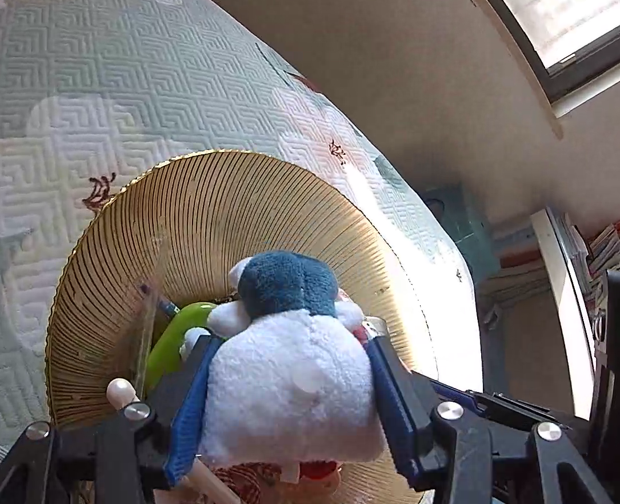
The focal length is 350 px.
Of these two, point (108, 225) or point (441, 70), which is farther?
point (441, 70)

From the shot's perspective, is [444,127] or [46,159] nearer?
[46,159]

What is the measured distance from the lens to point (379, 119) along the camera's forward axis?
44.76 inches

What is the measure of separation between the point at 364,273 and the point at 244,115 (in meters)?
0.20

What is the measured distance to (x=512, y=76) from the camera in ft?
3.06

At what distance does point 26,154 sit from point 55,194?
39 millimetres

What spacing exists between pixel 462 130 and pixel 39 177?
49.24 inches

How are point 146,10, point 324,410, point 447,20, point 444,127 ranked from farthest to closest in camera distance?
point 444,127
point 447,20
point 146,10
point 324,410

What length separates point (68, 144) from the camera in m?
0.19

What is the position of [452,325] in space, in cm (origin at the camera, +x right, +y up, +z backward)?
(19.9, -10.1, -45.4)

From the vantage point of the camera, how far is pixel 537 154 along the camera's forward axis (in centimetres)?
111.6

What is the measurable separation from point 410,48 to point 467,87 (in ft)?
0.78

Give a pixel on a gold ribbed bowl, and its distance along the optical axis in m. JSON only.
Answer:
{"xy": [211, 202], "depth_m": 0.201}

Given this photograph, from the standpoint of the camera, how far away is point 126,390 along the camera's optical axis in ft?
0.35

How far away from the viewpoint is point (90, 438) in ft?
0.21

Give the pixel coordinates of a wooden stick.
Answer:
[211,476]

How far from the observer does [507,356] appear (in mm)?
1541

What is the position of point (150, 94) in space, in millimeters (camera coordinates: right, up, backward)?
(-139, 139, -264)

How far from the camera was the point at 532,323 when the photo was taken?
1516mm
